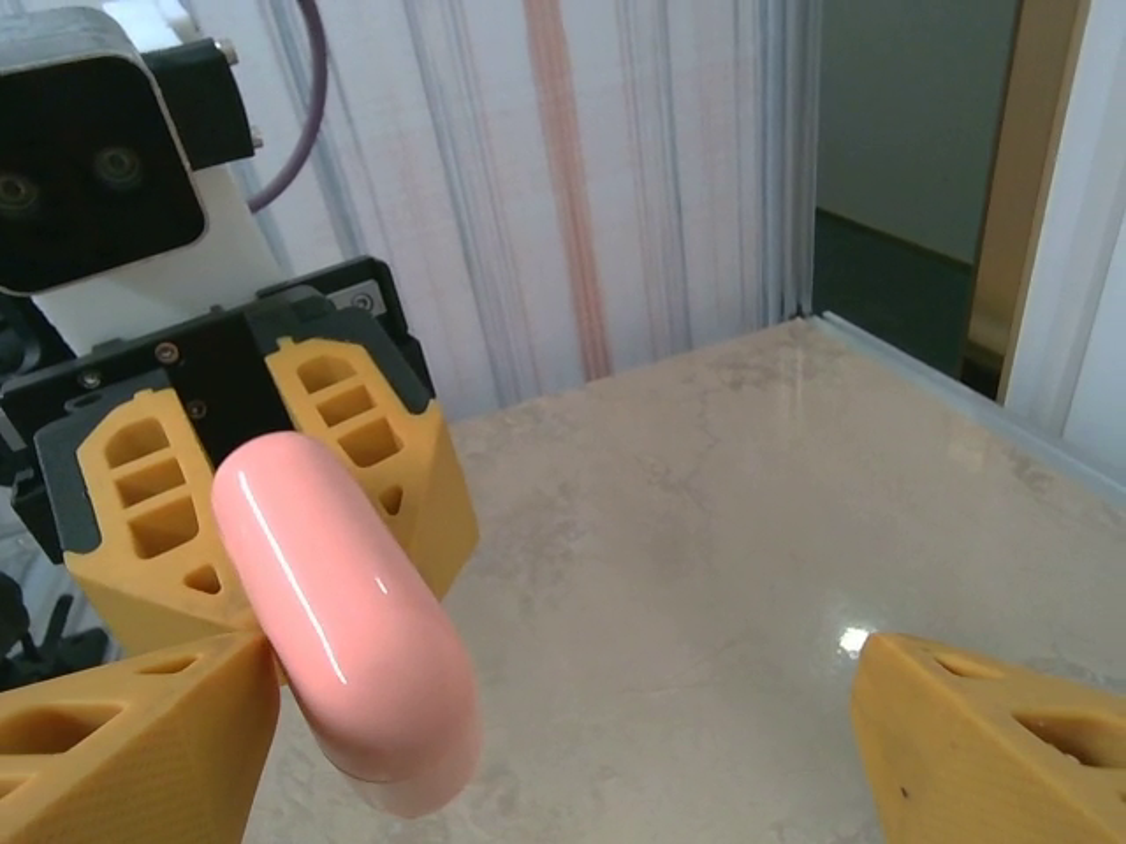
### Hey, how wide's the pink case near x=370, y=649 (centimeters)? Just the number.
2.0

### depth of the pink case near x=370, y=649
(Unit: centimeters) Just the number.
8.4

